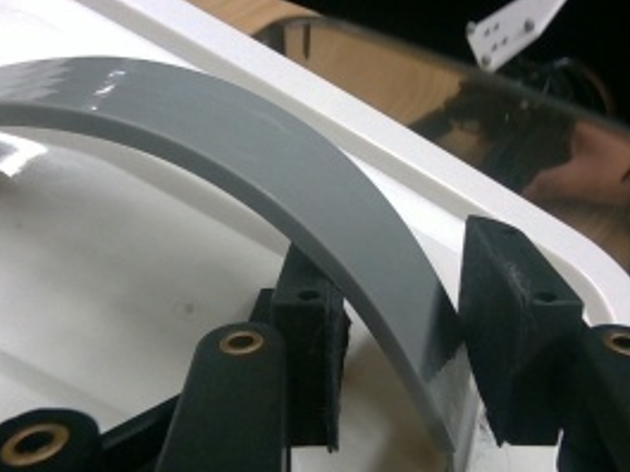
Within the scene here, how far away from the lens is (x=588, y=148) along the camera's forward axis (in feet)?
1.102

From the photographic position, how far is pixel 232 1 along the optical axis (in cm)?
61.9

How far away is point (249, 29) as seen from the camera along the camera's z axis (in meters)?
0.575

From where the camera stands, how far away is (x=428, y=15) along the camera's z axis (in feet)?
2.877

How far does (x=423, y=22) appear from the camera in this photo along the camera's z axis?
2.917 feet
